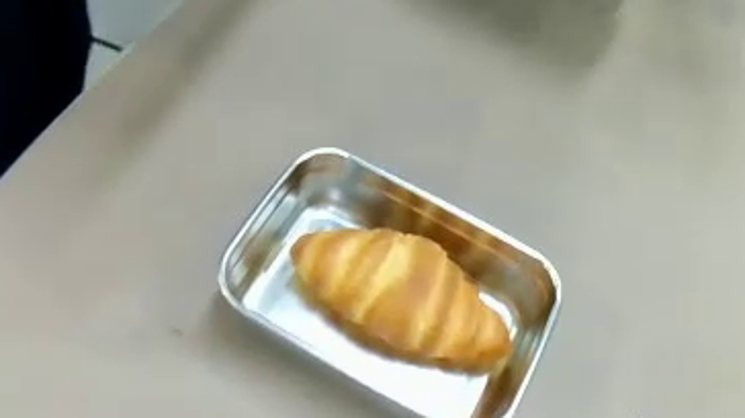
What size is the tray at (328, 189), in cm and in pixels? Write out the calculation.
Real span ~ 19.4 cm
Opposite edges: (249, 216), (534, 365)
Span in pixels = sqrt((534 - 249)**2 + (365 - 216)**2) = 322 px
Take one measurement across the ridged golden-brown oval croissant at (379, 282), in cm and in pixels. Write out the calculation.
Real span ~ 14.6 cm
Opposite edges: (298, 242), (508, 347)
Span in pixels = sqrt((508 - 298)**2 + (347 - 242)**2) = 235 px
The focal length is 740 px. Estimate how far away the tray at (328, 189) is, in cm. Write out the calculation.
Depth = focal length * real span / span in pixels = 740 * 19.4 / 322 = 44.6 cm
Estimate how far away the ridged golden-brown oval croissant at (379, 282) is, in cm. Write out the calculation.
Depth = focal length * real span / span in pixels = 740 * 14.6 / 235 = 46.0 cm
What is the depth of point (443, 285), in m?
0.444
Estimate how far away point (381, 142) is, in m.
0.542
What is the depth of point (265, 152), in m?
0.517
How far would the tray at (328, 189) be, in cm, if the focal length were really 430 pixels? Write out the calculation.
Depth = focal length * real span / span in pixels = 430 * 19.4 / 322 = 25.9 cm
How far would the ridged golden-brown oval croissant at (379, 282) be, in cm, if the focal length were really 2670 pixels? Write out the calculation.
Depth = focal length * real span / span in pixels = 2670 * 14.6 / 235 = 165.9 cm
